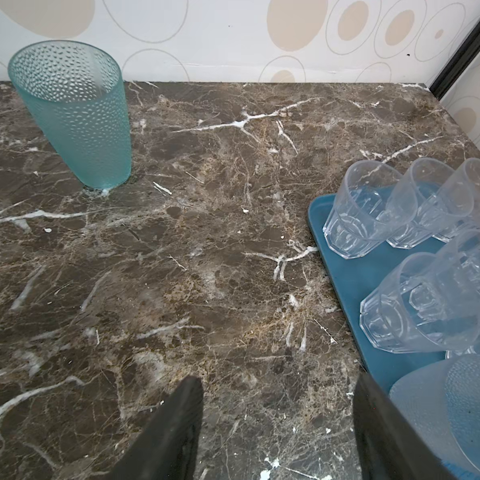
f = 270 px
Operator question: how far should I jog the arm left/right and up/down to center on the frosted tumbler near x=66, y=76? Reply in plain English. 20 cm to the left and 10 cm up, then it's aligned.
left/right distance from the fingertips to the blue tray near x=356, y=274
Tell me briefly. It's 10 cm to the right.
Estimate how much forward motion is left before the fingertips draw even with the blue tray near x=356, y=274. Tell me briefly. Approx. 22 cm.
Is the gripper going to be short of the frosted tumbler near x=66, y=76 even after moving 10 cm in the direction it points? (Y/N) Y
